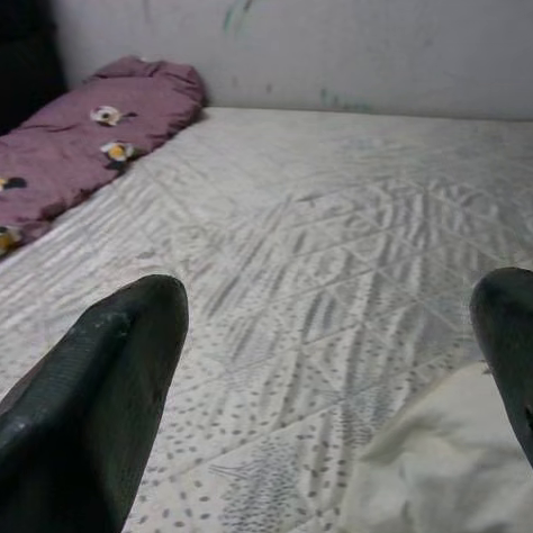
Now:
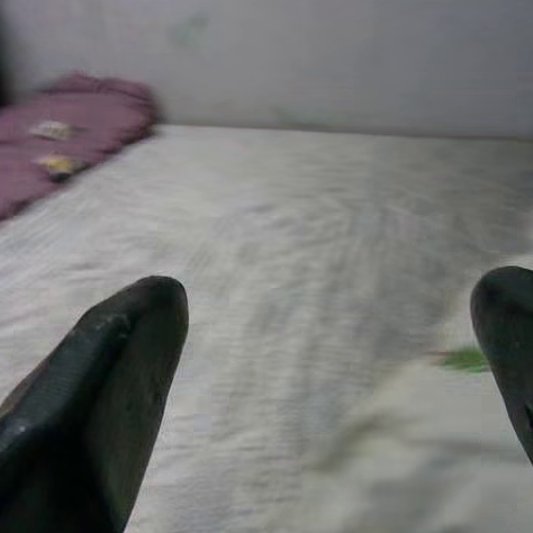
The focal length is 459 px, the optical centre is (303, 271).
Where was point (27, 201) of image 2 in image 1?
[91, 189]
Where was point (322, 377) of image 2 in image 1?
[369, 370]
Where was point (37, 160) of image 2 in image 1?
[98, 146]
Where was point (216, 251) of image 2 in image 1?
[268, 242]
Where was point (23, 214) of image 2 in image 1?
[87, 202]
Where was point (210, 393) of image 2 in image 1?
[267, 381]
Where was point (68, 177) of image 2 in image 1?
[126, 163]
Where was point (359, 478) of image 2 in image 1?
[405, 471]
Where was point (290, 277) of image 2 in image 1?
[339, 269]
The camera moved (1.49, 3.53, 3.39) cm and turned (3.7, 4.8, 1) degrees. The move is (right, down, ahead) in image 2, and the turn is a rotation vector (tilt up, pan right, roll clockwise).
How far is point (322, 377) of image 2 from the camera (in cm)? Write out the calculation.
In image 1: (369, 370)
Lens distortion: small
Without the rotation = (369, 370) rotated by (-3.7, -4.8, -1) degrees = (333, 400)
Shift in y = 400 − 377 = 23 px
Pixels from centre = 400 − 271 = 129 px
Depth = (focal length × move down − pixels from centre × move ahead) ÷ shift = (459 × 3.53 − 129 × 3.39) ÷ 23 = (1620.27 − 437.31) ÷ 23 = 1182.96 ÷ 23 = 51.4 cm
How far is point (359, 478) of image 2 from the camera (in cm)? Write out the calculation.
In image 1: (405, 471)
Lens distortion: small
Without the rotation = (405, 471) rotated by (-3.7, -4.8, -1) degrees = (372, 502)
Shift in y = 502 − 478 = 24 px
Pixels from centre = 502 − 271 = 231 px
Depth = (focal length × move down − pixels from centre × move ahead) ÷ shift = (459 × 3.53 − 231 × 3.39) ÷ 24 = (1620.27 − 783.09) ÷ 24 = 837.18 ÷ 24 = 34.9 cm
